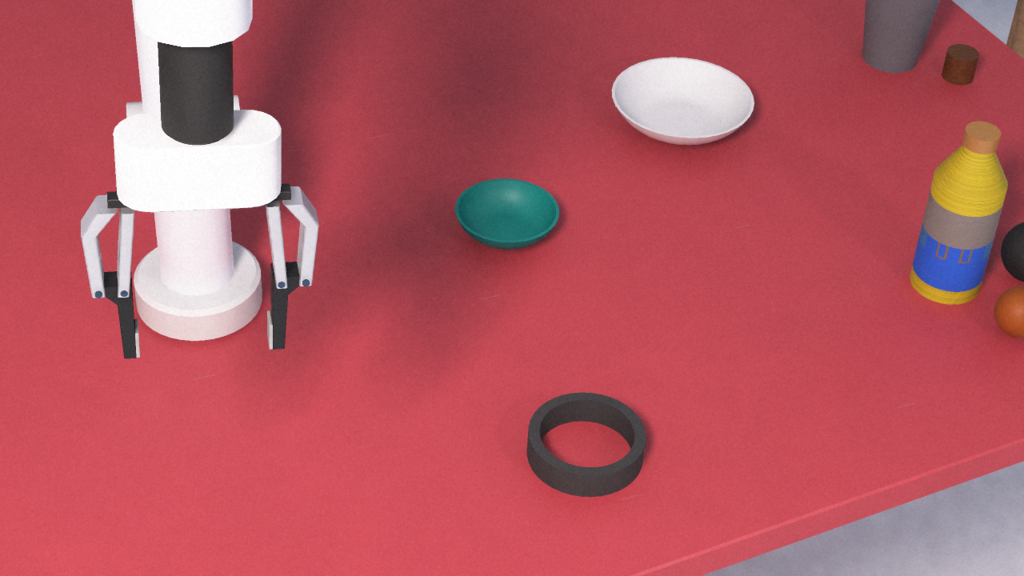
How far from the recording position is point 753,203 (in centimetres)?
174.3

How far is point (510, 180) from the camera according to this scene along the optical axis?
171.0cm

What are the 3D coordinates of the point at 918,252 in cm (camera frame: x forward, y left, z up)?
(164.0, -36.2, 3.2)

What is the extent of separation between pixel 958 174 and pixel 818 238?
0.176 meters

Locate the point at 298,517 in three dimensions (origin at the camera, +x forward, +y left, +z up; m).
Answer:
(1.412, 0.164, -0.176)

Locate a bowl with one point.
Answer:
(506, 213)

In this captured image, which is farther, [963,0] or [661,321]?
[963,0]

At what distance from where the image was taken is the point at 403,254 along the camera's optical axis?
1661 mm

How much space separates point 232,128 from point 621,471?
1.673ft

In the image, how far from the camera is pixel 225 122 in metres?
1.043

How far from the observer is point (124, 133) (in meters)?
1.049

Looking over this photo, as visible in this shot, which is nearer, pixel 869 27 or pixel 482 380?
pixel 482 380

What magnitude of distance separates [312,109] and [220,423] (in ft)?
1.476

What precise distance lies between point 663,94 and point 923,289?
14.40 inches

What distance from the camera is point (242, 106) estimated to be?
6.000 ft

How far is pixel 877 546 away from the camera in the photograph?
8.270ft

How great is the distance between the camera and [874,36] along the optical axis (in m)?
1.907
